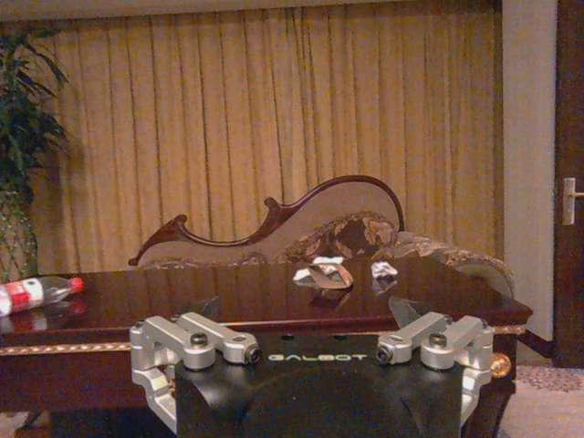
How much distance separates the camera from the spot at 99,400? Answer: Somewhere near 0.63 m.
Based on this photo, what's the distance between the spot at 28,294 and the spot at 391,236? Answer: About 1.64 m, straight-line.
Does the spot at 69,206 or the spot at 28,294 sit farther from the camera? Answer: The spot at 69,206.
How distant is the spot at 42,241 from the spot at 99,400? Answer: Looks like 2.64 m.
How far does the spot at 42,241 lie from the point of view of this shot? Answer: Around 2.75 m.
